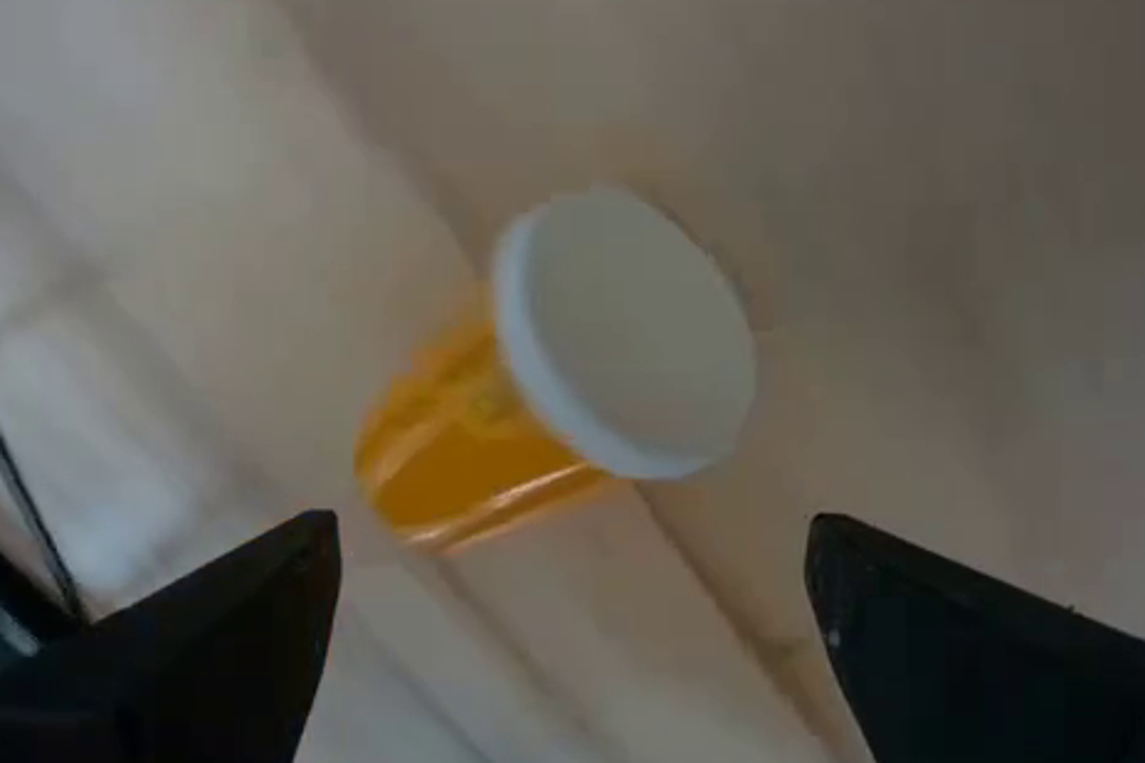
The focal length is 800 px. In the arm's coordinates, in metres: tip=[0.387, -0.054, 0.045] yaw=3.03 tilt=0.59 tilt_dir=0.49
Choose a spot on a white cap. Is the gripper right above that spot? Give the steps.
White cap: at (623, 334)
Where the gripper would land: (710, 363)
Gap right in the image ≈ -0.005 m
Gap up in the image ≈ 0.024 m
Image right, in the arm's axes = (cos(yaw), sin(yaw)) = (cos(3.03), sin(3.03)) = (-0.994, 0.111)
Image up, in the arm's axes = (-sin(yaw), cos(yaw)) = (-0.111, -0.994)
Move = gap right · image right + gap up · image up = -0.005 · (-0.994, 0.111) + 0.024 · (-0.111, -0.994) = (0.002, -0.024) m
New position = tip + move = (0.387, -0.054) + (0.002, -0.024) = (0.389, -0.078) m
Length of the move = √(0.002² + (-0.024)²) = 0.024 m
Lined up (within 0.02 m)? 0.024 ≥ 0.02, so no
